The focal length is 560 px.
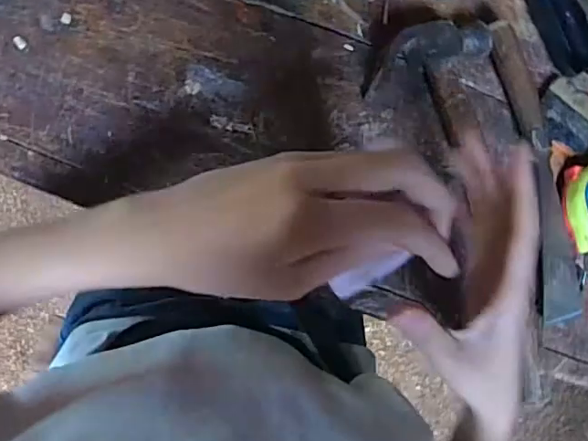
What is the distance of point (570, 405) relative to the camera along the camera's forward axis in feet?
4.68

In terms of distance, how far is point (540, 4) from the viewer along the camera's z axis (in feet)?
1.55

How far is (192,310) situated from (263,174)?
1.136 feet

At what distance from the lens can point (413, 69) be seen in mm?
432

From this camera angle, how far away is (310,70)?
416 mm

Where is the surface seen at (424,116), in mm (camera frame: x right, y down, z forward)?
(107, -80, 437)

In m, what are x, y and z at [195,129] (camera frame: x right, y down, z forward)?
(-0.070, -0.065, 0.393)

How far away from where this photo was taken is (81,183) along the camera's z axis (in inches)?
14.73

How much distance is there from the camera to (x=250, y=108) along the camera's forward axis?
40.7cm

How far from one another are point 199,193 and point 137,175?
0.14 metres

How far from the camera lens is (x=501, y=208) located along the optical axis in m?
0.32

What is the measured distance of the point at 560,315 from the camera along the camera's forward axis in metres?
0.43

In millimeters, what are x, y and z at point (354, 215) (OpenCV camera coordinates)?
(24, -2, 219)

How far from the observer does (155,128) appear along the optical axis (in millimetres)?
388
